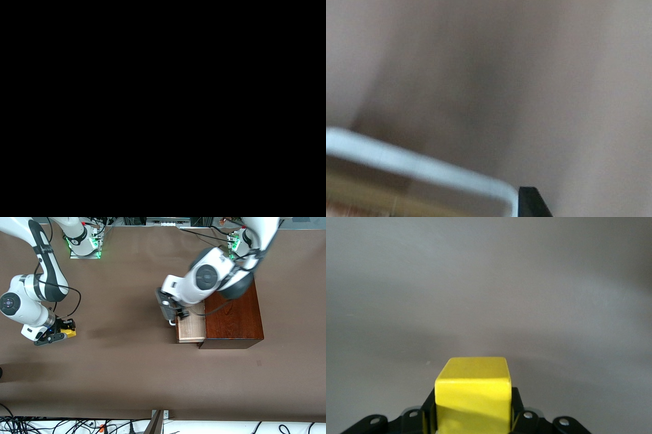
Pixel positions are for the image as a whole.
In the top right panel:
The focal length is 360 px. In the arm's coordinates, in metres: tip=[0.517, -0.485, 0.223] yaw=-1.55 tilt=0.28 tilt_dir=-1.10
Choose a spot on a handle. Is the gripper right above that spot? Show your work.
Handle: pixel (417, 169)
Spot straight below the gripper: (375, 126)
Gap right in the image: about 0.045 m
Gap up in the image: about -0.051 m
Image right, in the arm's axes = (cos(yaw), sin(yaw)) = (cos(-1.55), sin(-1.55)) = (0.021, -1.000)
Image up, in the arm's axes = (-sin(yaw), cos(yaw)) = (1.000, 0.021)
Move = gap right * image right + gap up * image up = 0.045 * (0.021, -1.000) + (-0.051) * (1.000, 0.021) = (-0.050, -0.046) m
Target = tip + move = (0.517, -0.485) + (-0.050, -0.046) = (0.467, -0.531) m
Length of the move = sqrt((-0.050)^2 + (-0.046)^2) = 0.068 m
Lined up (within 0.02 m)? 0.068 >= 0.02, so no
